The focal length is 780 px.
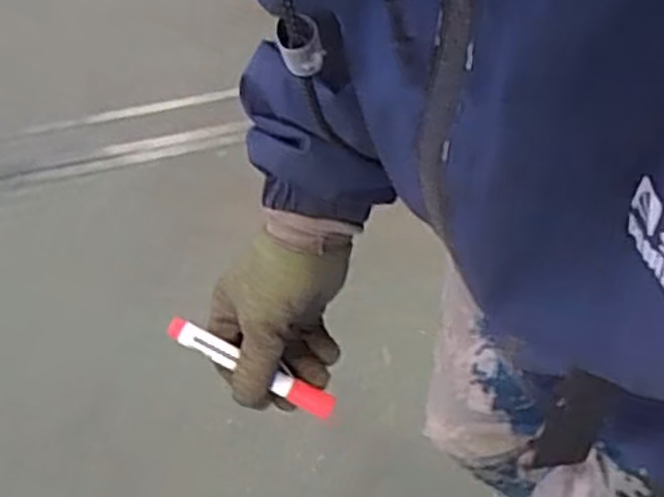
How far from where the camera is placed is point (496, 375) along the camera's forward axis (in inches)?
26.69

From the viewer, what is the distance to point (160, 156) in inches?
75.21

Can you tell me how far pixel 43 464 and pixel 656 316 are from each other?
1.143m

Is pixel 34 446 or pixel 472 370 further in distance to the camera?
pixel 34 446

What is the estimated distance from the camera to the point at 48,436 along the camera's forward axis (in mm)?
1286

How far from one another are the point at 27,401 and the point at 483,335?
3.079 ft

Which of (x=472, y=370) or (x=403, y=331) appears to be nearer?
(x=472, y=370)

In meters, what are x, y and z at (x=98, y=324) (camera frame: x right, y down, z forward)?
(-0.465, 0.154, 1.560)

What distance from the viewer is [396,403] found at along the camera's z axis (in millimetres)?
1301

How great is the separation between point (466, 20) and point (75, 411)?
1236 mm

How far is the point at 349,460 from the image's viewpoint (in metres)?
1.236

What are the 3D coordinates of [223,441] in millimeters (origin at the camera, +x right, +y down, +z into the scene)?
(-177, 316, 1266)

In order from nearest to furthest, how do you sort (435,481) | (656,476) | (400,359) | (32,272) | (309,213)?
(656,476) < (309,213) < (435,481) < (400,359) < (32,272)

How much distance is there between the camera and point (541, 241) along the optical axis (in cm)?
30.7

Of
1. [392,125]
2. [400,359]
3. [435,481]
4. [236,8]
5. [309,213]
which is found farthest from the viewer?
[236,8]

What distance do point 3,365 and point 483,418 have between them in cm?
104.1

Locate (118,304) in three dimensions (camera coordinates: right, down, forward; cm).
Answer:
(-44.5, 11.9, 163.4)

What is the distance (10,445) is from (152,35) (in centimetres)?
166.3

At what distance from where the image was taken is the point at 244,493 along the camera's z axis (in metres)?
1.199

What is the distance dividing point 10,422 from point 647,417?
1126 mm

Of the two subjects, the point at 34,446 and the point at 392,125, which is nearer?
the point at 392,125

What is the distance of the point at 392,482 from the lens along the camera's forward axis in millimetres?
1194

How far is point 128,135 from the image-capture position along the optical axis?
1.993m
